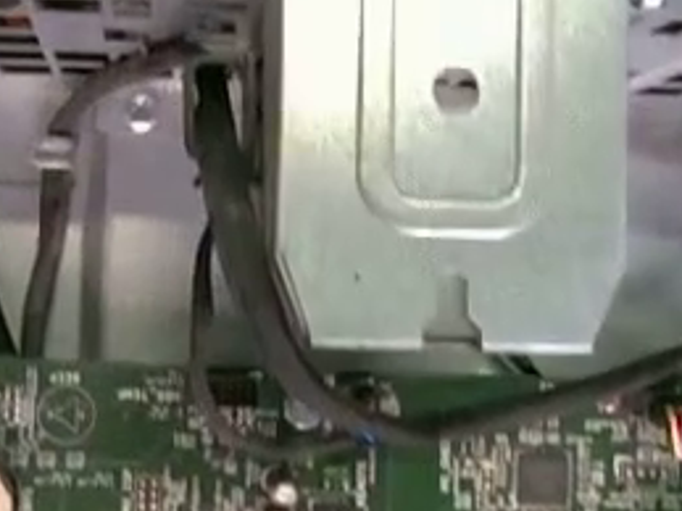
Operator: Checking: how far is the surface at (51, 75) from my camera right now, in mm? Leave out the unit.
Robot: 222
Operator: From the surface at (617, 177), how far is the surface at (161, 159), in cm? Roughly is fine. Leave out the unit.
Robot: 11
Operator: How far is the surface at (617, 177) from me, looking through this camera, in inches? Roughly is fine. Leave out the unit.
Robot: 6
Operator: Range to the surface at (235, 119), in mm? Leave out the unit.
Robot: 165
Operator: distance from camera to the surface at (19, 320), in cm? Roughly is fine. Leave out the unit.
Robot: 23
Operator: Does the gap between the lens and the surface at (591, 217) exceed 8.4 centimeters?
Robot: yes
